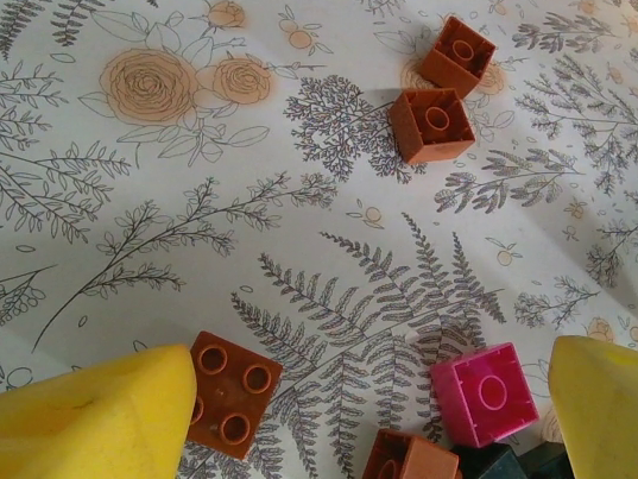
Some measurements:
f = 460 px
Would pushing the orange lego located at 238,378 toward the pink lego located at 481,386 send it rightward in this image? yes
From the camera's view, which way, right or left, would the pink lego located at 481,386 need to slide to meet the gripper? left
